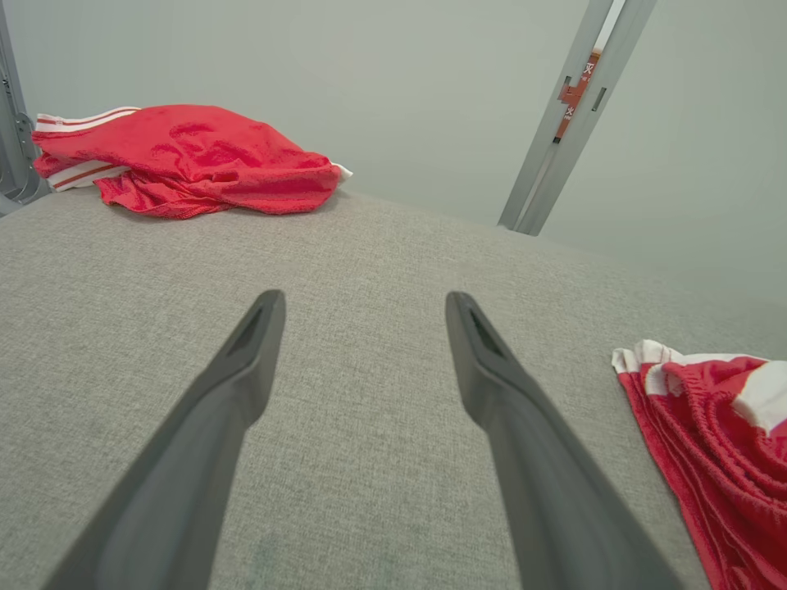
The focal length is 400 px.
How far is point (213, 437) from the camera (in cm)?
6.8
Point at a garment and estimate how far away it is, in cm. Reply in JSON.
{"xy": [179, 161], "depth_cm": 35.9}
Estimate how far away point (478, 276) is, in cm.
32.7
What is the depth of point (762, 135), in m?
0.57
